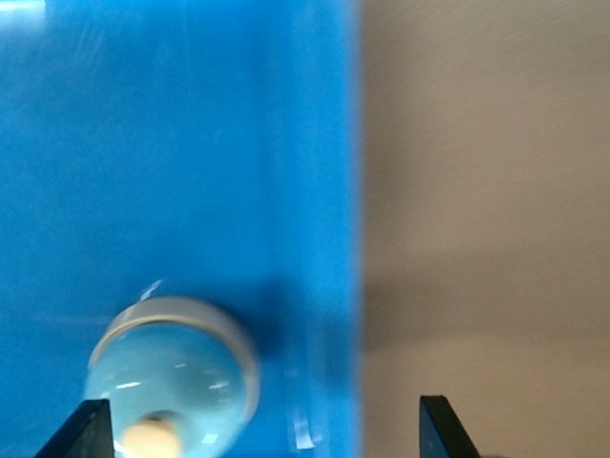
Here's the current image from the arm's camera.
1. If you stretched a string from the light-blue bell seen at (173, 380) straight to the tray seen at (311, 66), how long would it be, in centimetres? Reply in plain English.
10.9 cm or so.
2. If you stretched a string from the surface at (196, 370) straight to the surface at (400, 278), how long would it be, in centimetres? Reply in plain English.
8.0 cm or so.
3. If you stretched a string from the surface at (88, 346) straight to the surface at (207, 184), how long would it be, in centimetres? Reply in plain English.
8.7 cm or so.
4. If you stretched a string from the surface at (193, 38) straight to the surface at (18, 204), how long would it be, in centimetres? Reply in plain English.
8.7 cm or so.
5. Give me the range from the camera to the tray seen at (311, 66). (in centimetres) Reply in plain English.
Its depth is about 13.6 cm.
